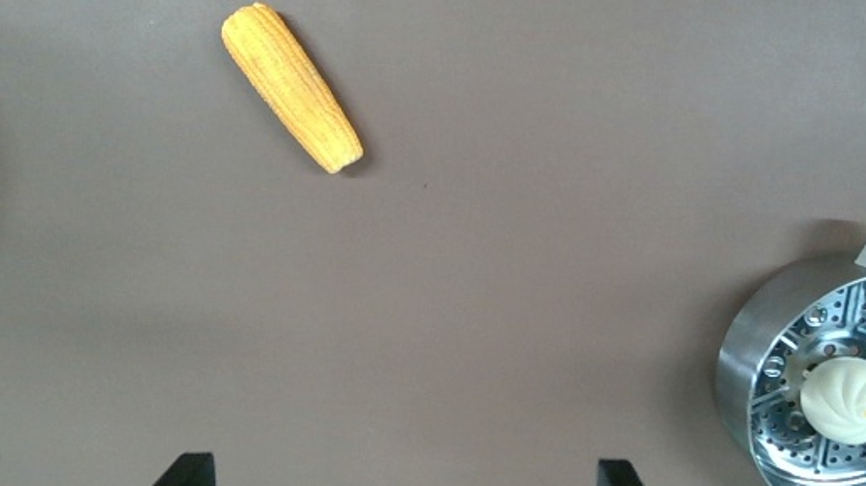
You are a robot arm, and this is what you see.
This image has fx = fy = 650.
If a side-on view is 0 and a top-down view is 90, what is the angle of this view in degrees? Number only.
78

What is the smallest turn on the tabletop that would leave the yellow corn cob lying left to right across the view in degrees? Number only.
52

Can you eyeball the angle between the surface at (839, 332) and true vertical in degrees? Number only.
89

